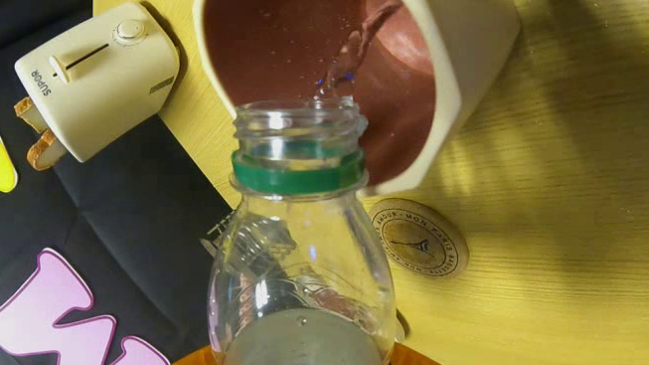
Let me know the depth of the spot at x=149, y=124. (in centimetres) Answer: 58.1 cm
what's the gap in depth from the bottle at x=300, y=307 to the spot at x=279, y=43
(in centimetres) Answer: 3.7 cm
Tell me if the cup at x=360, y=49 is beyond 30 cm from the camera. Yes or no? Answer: No
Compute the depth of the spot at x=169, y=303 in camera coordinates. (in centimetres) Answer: 52.0 cm
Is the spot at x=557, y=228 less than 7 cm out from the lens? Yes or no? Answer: No
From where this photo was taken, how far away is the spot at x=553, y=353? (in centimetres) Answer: 22.5 cm
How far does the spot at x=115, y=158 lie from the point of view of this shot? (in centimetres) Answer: 54.0 cm
